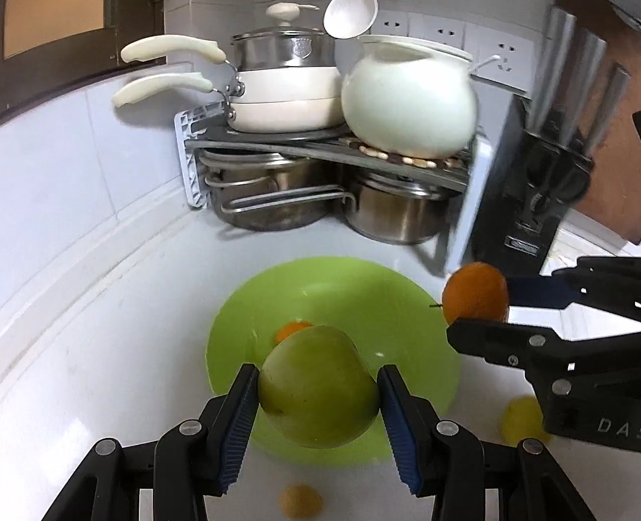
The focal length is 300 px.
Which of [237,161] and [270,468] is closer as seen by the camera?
[270,468]

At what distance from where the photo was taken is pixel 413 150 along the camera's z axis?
0.284m

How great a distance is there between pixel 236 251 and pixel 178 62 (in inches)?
12.95

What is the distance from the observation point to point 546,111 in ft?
0.629

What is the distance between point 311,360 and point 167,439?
55 millimetres

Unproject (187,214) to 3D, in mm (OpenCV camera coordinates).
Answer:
(-218, -80, 460)

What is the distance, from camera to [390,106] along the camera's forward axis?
0.841 ft

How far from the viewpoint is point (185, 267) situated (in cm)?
35.1

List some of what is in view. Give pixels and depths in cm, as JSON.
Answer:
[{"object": "white pot", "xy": [409, 103], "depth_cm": 24.8}, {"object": "corner rack", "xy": [321, 143], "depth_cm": 33.7}, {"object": "small orange-brown fruit", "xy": [301, 501], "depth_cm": 14.0}, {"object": "black knife block", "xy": [532, 197], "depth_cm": 25.5}, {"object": "lime-green plate", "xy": [370, 300], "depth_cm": 30.3}, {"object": "green apple", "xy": [319, 387], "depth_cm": 9.4}]

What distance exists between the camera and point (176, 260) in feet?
1.185

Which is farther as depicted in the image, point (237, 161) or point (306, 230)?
point (306, 230)

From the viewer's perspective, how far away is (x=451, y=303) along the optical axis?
0.452 feet

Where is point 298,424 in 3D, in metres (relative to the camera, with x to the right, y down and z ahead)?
(-0.007, 0.056, 0.093)

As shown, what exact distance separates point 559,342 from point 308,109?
13.54 inches

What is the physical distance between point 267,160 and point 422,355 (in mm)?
269

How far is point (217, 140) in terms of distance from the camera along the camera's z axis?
35.5cm

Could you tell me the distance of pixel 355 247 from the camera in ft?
1.285

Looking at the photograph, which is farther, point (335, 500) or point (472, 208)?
point (472, 208)
